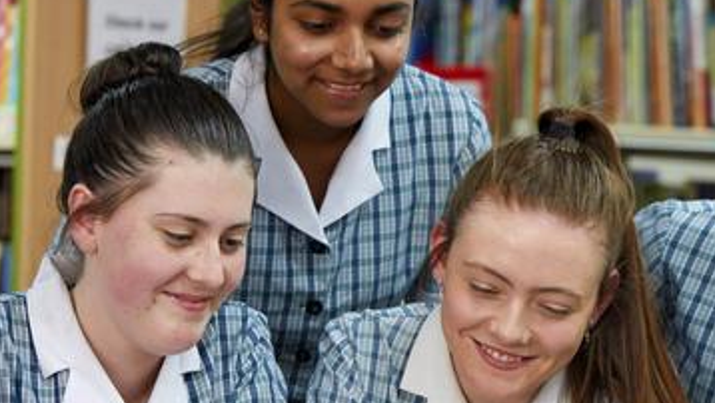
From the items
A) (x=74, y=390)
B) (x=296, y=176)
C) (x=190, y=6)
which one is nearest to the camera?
(x=74, y=390)

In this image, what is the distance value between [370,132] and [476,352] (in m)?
0.45

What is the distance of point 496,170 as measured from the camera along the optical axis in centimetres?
219

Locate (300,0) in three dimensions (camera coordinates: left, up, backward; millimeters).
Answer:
(64, 226, -2319)

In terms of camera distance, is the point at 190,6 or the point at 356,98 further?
the point at 190,6

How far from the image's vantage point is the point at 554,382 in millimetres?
2163

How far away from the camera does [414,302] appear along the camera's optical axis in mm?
2523

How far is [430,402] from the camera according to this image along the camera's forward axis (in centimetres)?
213

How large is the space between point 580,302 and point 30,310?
56cm

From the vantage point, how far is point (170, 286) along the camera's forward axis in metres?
1.97

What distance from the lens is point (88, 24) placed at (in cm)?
372

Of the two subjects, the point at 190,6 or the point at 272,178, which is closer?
the point at 272,178

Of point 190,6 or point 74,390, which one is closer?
point 74,390

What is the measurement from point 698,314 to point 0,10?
2.00 metres

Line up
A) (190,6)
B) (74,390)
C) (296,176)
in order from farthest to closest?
(190,6), (296,176), (74,390)

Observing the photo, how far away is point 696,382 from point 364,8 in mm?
594

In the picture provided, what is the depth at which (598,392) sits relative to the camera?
217 centimetres

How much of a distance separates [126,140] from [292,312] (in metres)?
0.49

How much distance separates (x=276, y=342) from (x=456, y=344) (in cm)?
40

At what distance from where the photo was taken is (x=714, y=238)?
2426 millimetres

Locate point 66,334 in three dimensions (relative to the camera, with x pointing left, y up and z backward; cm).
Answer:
(29, -13, -203)

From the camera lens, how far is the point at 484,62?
4827 millimetres

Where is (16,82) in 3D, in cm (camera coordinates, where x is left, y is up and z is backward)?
(64, 22, -388)
